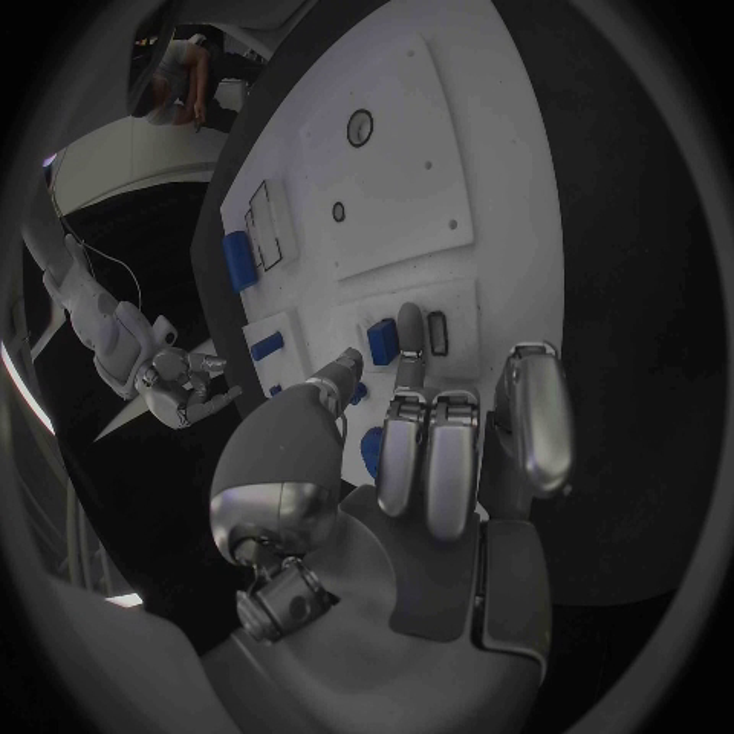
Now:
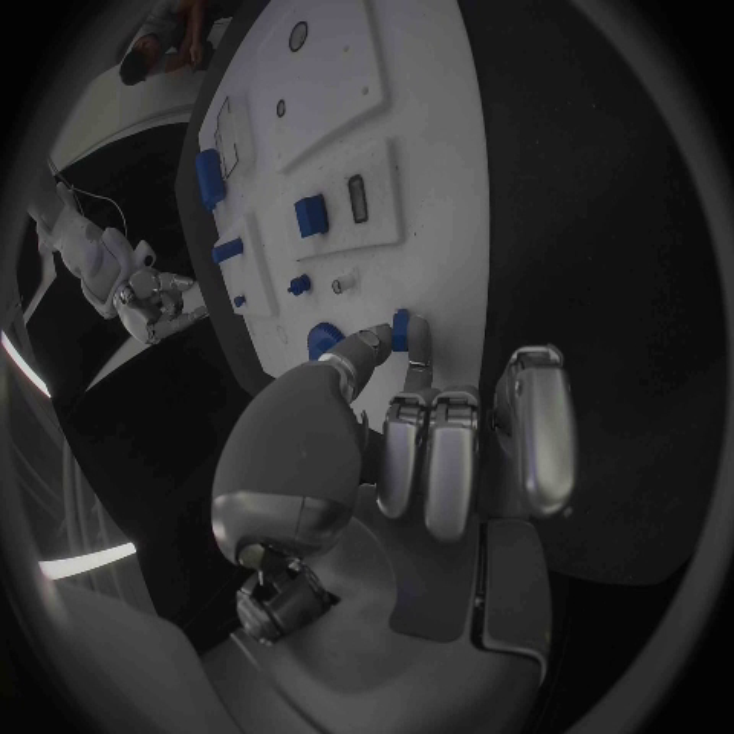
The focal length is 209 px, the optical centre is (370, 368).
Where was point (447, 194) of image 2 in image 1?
[524, 338]
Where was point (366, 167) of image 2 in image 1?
[449, 306]
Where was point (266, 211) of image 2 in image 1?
[313, 312]
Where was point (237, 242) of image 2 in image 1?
[277, 336]
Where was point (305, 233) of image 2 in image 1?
[379, 362]
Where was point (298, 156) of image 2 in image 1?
[364, 272]
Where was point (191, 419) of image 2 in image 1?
[205, 481]
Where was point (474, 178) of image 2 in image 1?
[550, 325]
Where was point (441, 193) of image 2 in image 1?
[519, 336]
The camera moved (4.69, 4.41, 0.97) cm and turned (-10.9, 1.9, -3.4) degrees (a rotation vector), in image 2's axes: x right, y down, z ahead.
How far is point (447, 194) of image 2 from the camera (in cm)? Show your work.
Match in image 1: (524, 338)
Lens distortion: too large to triangulate
Depth by eye ~ 9.0 cm
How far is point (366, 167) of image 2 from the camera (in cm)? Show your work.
Match in image 1: (449, 306)
Lens distortion: too large to triangulate
Depth by eye ~ 9.8 cm
